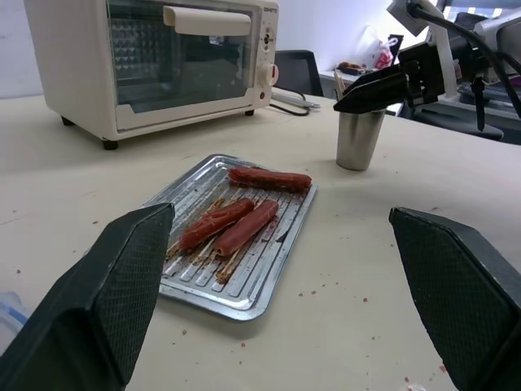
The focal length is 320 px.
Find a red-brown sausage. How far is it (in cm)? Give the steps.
Location: (250, 177)
Edges: (228, 174), (310, 184)
Size in the image = √((310 − 228)² + (184 − 174)²) = 83 px
Real size ≈ 9.4 cm
Depth = focal length × real size / size in the image = 320 × 9.4 / 83 = 36.2 cm
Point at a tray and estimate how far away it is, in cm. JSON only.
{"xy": [234, 285], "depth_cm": 23.0}
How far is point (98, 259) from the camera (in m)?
0.066
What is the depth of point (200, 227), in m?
0.263
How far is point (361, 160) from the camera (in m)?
0.440
